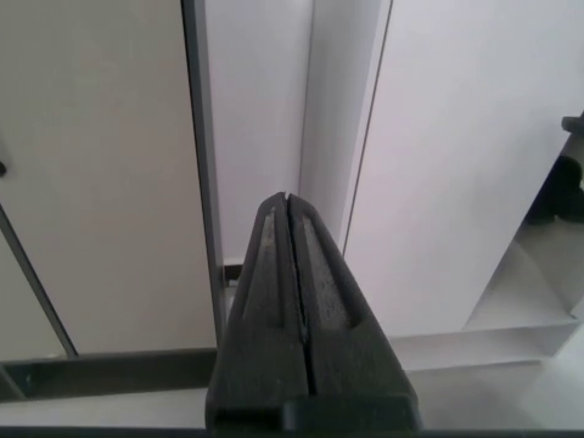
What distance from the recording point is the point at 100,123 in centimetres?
34.4

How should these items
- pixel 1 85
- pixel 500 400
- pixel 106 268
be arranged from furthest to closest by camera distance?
pixel 500 400
pixel 106 268
pixel 1 85

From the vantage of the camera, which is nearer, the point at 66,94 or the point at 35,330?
the point at 66,94

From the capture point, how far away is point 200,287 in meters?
0.499

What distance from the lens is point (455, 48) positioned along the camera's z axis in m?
0.359

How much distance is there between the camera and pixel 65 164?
36.3cm

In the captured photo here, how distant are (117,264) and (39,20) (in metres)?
0.265

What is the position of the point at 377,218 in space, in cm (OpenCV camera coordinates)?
(9.8, 0.0, 47.0)

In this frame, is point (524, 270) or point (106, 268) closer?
point (106, 268)

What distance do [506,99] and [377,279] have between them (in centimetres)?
25.6

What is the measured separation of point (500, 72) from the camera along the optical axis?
380 mm

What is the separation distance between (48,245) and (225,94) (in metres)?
0.334

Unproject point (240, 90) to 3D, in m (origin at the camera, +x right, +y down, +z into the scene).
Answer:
(-0.080, -0.196, 0.604)

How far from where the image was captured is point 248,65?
22.99 inches

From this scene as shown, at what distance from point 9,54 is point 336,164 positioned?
33.6 cm

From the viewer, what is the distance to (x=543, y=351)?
745mm

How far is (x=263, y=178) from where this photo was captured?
0.700 meters
